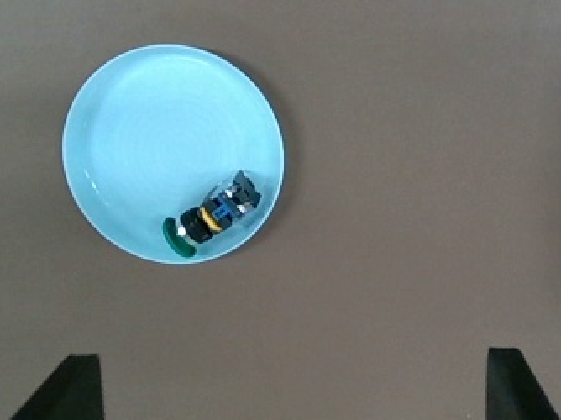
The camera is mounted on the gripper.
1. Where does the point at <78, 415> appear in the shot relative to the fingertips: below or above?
below
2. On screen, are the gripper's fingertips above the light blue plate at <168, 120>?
no
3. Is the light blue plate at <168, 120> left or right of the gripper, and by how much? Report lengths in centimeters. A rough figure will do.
13 left
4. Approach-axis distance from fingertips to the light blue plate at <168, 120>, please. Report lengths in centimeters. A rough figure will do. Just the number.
38
